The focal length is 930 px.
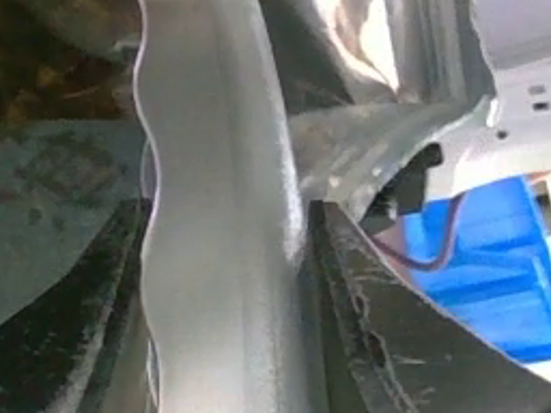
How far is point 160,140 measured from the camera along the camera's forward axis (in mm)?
130

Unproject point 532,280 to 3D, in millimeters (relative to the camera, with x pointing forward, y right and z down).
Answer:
(896, 243, 68)

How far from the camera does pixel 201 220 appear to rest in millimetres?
123

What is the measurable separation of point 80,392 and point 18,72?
113 millimetres

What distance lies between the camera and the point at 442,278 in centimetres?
88.8

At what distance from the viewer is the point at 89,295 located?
0.101 metres

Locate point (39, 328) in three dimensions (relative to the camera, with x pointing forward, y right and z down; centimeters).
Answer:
(9.1, -2.3, 1.2)

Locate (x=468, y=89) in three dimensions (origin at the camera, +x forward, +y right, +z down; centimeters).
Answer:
(20.4, 4.2, -2.6)

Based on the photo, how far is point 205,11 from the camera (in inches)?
5.65

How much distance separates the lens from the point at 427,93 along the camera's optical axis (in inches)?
7.87

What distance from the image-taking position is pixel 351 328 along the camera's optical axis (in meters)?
0.094

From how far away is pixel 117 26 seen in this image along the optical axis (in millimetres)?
156

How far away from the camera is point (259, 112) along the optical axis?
13.4 cm
